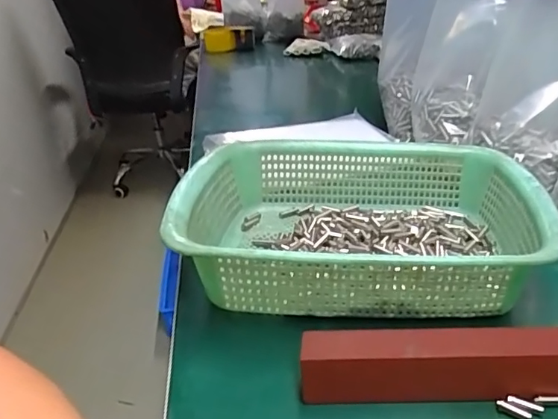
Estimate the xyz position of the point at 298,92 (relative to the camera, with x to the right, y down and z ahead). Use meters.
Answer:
(0.063, -0.354, 1.552)

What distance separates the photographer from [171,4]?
2181mm

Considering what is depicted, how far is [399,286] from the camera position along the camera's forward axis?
0.34 meters

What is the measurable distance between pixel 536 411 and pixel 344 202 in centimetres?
29.3

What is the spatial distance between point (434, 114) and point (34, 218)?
1.81 m

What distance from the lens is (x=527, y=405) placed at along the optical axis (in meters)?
0.29

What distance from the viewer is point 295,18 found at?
1.58 metres

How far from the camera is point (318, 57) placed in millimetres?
1407

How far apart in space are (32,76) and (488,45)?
196.8cm

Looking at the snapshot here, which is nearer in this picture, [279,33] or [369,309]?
[369,309]

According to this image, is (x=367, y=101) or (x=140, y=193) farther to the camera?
(x=140, y=193)

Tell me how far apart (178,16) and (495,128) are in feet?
6.23

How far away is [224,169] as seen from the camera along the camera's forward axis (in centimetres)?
49.1

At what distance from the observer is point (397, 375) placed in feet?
0.97

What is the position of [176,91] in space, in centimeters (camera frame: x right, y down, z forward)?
(-42.3, -50.1, 226.1)

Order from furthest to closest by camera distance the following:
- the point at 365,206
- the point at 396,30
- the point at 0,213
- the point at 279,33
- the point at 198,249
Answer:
the point at 0,213 > the point at 279,33 > the point at 396,30 > the point at 365,206 > the point at 198,249

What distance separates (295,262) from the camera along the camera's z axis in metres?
0.34

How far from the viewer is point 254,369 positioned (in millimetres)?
351

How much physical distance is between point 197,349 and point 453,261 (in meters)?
0.19

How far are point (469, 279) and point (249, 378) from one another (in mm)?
166

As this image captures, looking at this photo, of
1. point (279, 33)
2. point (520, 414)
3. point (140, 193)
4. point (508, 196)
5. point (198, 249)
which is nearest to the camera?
point (520, 414)

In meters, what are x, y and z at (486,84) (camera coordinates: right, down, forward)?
(0.256, -0.156, 0.593)

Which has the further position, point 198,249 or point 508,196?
point 508,196
